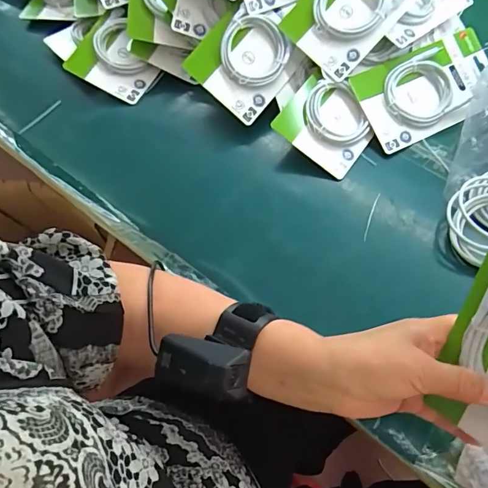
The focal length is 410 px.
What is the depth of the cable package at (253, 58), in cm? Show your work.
Endpoints: (281, 12), (207, 91)
True size ≈ 12.9 cm
Size in pixels = √((281 − 207)² + (91 − 12)²) = 108 px
Depth = focal length × true size / size in pixels = 410 × 12.9 / 108 = 49.0 cm
